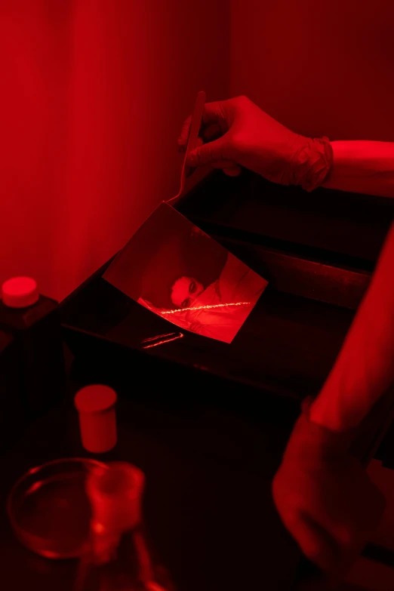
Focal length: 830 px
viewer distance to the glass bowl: 59.7 cm.
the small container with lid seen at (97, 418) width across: 2.8 cm.
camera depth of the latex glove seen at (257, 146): 88.4 cm.
